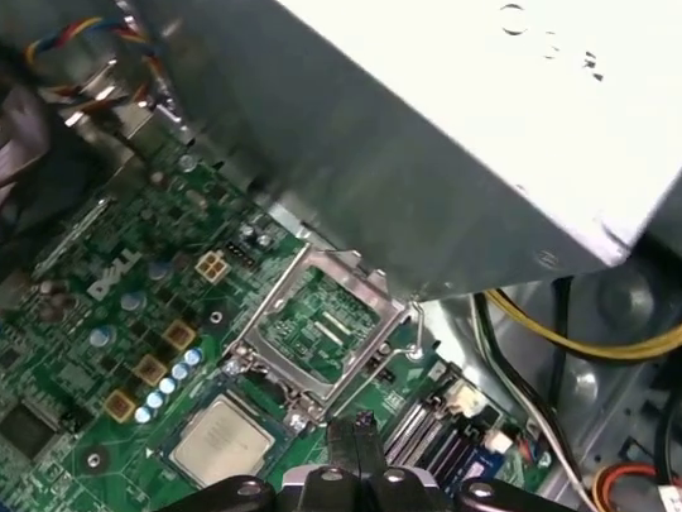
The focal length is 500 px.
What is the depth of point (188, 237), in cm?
22.1
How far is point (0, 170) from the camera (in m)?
0.15
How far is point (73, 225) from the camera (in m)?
0.22
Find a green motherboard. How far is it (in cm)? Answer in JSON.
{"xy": [116, 367], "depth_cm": 20.9}
